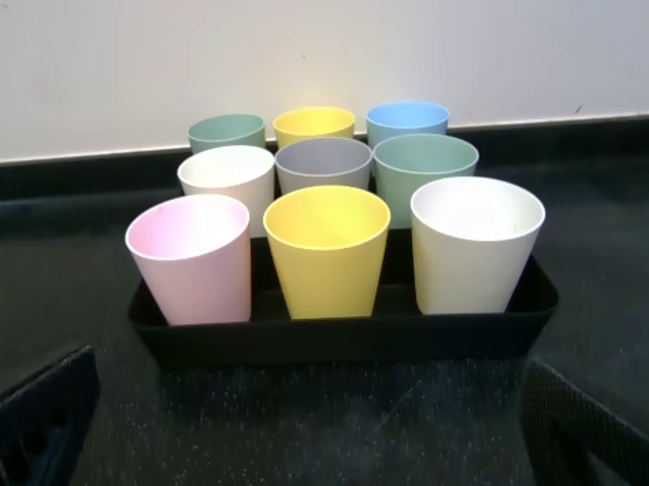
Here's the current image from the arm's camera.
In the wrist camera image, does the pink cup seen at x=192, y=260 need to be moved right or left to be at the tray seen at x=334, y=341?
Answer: right
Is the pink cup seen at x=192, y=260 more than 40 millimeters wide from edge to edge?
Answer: yes
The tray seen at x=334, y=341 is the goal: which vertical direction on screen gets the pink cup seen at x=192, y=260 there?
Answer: down
